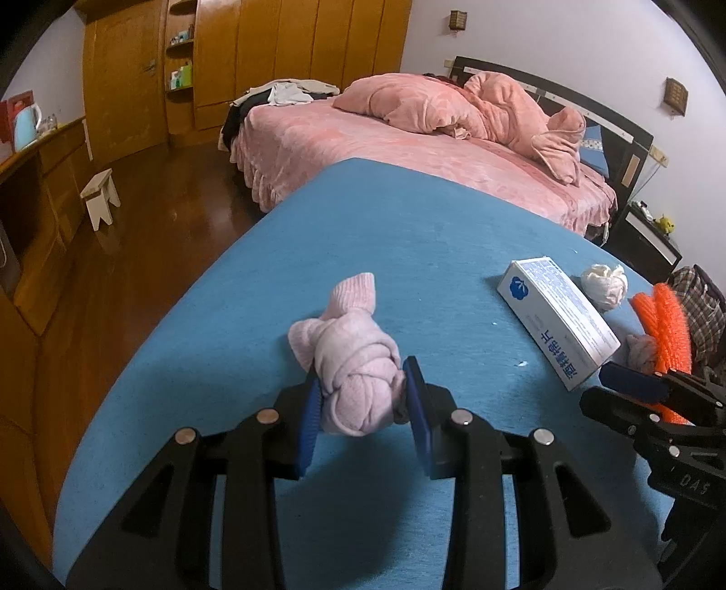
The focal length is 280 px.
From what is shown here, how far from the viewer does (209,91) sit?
1.723 meters

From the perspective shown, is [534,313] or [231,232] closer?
[534,313]

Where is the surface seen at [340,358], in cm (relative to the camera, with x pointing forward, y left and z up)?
(9.8, 0.9, -2.1)

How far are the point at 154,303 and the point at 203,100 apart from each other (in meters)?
2.183

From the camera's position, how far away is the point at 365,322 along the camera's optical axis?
0.353 feet

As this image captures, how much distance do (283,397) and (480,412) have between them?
109 millimetres

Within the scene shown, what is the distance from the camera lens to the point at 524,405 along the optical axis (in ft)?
0.469

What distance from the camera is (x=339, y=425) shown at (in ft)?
0.314

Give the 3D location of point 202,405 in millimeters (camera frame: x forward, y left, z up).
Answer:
(121, 85, -56)

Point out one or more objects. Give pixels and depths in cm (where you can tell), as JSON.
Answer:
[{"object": "pink bed", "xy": [409, 145], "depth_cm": 62.7}, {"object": "small stool", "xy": [100, 195]}, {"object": "blue tabletop", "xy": [409, 227], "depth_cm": 26.2}, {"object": "checked bag", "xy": [699, 300]}]

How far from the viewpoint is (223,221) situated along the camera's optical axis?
1202mm

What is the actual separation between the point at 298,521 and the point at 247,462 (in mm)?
67

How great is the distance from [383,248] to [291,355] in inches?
4.86

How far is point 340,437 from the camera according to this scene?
12.3 cm

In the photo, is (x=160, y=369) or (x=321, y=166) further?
(x=321, y=166)

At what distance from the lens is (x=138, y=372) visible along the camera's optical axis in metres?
0.122

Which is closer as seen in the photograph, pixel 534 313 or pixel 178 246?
pixel 534 313

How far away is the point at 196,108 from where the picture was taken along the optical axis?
1.768 m
